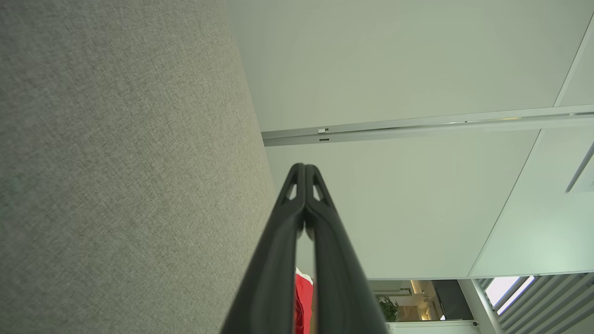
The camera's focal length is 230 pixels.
Prompt: Quick one: depth of the point at [455, 109]?
Response: 26.8 inches, roughly.

Prompt: depth from camera for the point at [515, 206]
Response: Roughly 34.7 inches from the viewpoint.

Prompt: Between the point at [478, 38] and the point at [518, 208], which is nearer the lens?
Response: Should be the point at [478, 38].

Prompt: Distance of the point at [182, 272] relative to the point at [515, 206]?
Response: Somewhere around 47.2 inches.

